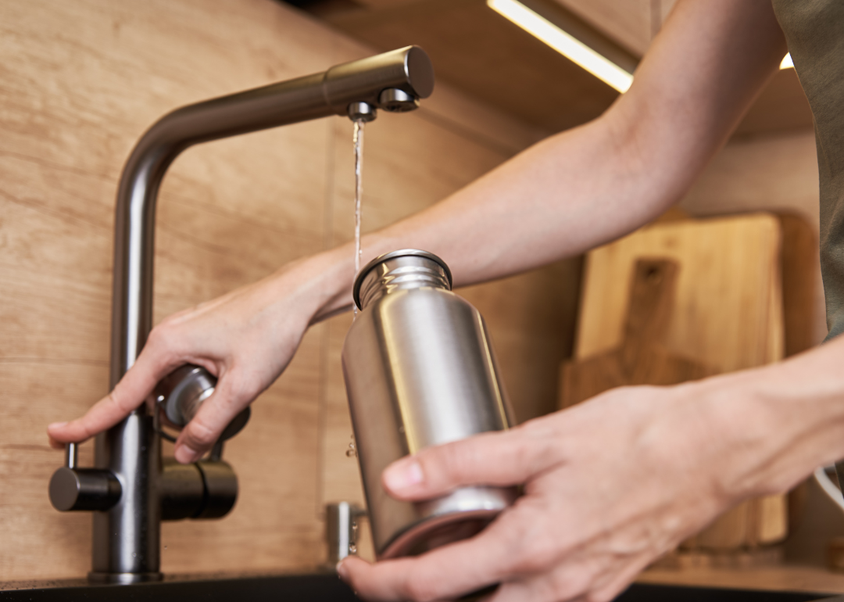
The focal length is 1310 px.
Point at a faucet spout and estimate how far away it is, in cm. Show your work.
Pixel: (135, 439)
Edges: (93, 578), (291, 80)
Size in pixels = √((291 − 93)² + (578 − 80)²) = 536 px
True size ≈ 36.1 cm
Depth = focal length × true size ÷ size in pixels = 1310 × 36.1 ÷ 536 = 88.2 cm
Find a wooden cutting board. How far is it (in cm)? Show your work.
Pixel: (699, 323)
Edges: (672, 221), (756, 546)
Size in pixels = √((756 − 672)² + (546 − 221)²) = 336 px
True size ≈ 40.9 cm
Depth = focal length × true size ÷ size in pixels = 1310 × 40.9 ÷ 336 = 159.5 cm
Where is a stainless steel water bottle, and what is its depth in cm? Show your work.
Pixel: (419, 396)
Edges: (406, 249), (431, 548)
Size in pixels = √((431 − 406)² + (548 − 249)²) = 300 px
True size ≈ 14.0 cm
Depth = focal length × true size ÷ size in pixels = 1310 × 14.0 ÷ 300 = 61.1 cm
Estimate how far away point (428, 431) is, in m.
0.590
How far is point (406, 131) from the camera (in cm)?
143.0
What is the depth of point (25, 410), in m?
0.985
